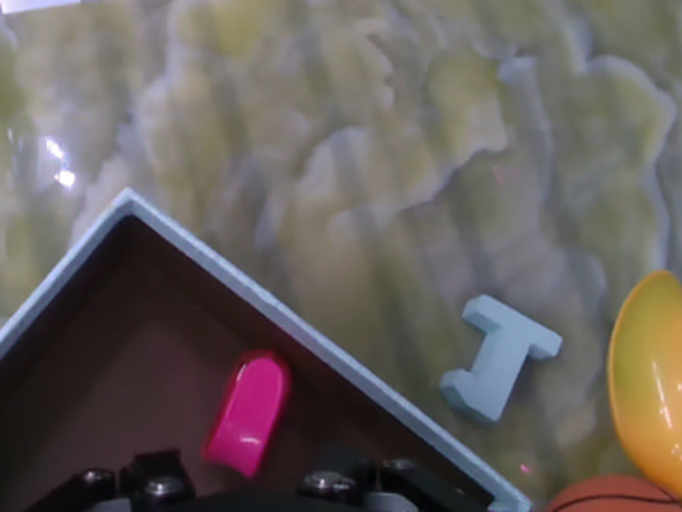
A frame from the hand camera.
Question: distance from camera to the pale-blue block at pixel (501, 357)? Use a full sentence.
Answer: The distance between the camera and the pale-blue block at pixel (501, 357) comes out to 31.2 cm.

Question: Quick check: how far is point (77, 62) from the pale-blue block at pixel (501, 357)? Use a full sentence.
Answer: A straight line from point (77, 62) to the pale-blue block at pixel (501, 357) would be 19.3 cm long.

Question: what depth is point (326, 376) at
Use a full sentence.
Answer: The depth of point (326, 376) is 27.7 cm.

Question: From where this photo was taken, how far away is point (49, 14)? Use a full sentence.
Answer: From the lens, point (49, 14) is about 31.6 cm away.

